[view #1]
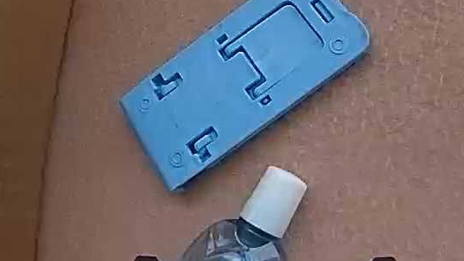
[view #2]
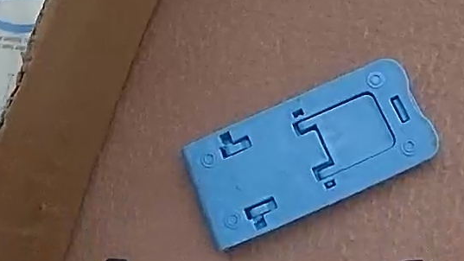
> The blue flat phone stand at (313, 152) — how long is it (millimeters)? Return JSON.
{"estimate_mm": 77}
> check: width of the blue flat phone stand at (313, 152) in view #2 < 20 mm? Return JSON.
{"estimate": false}
